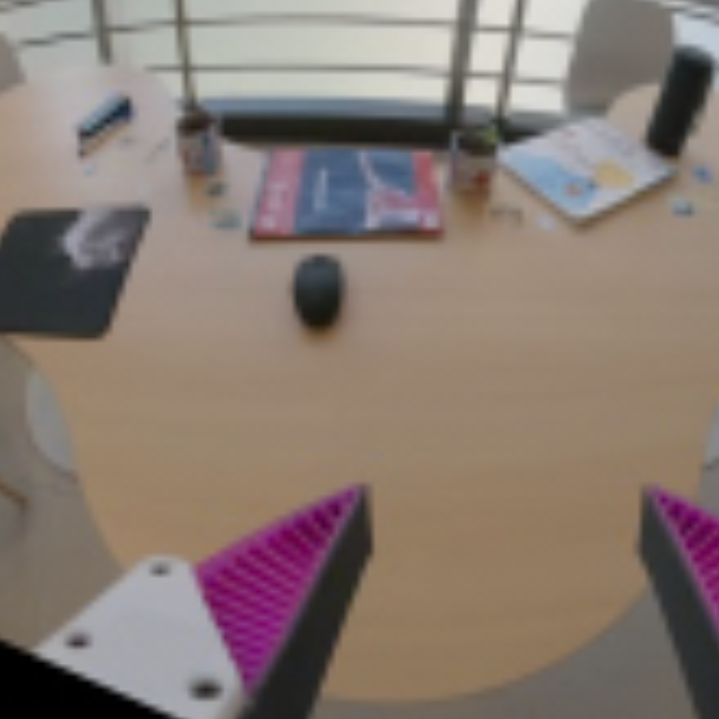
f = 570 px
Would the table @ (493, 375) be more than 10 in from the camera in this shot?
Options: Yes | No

Yes

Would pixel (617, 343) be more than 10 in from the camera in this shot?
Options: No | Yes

Yes

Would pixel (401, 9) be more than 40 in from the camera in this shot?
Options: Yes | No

Yes

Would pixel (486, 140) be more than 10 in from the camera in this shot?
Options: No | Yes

Yes

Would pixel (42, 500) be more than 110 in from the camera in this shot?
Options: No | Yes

No

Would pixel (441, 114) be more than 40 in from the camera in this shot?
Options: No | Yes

Yes

